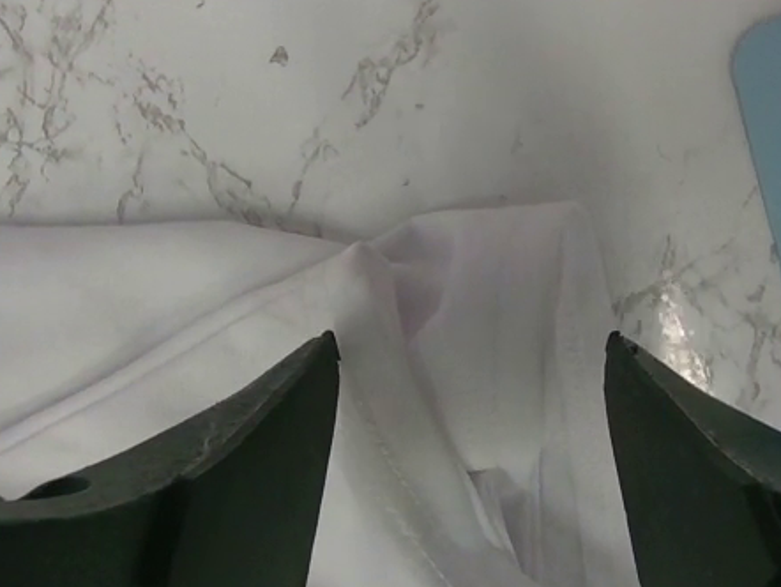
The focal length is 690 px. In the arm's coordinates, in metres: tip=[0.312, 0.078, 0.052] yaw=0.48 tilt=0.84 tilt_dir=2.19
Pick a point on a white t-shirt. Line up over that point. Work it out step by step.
White t-shirt: pixel (129, 310)
Spot straight below the gripper: (483, 339)
Error right in the image ≈ -0.102 m
Error up in the image ≈ 0.006 m
Image right, in the arm's axes = (cos(yaw), sin(yaw)) = (cos(0.48), sin(0.48)) = (0.887, 0.462)
Image up, in the arm's axes = (-sin(yaw), cos(yaw)) = (-0.462, 0.887)
Move = error right * image right + error up * image up = -0.102 * (0.887, 0.462) + 0.006 * (-0.462, 0.887) = (-0.093, -0.042) m
Target = tip + move = (0.312, 0.078) + (-0.093, -0.042) = (0.219, 0.036) m
Distance to move = sqrt((-0.093)^2 + (-0.042)^2) = 0.102 m
Lined up to begin with (within 0.02 m)? 0.102 >= 0.02, so no
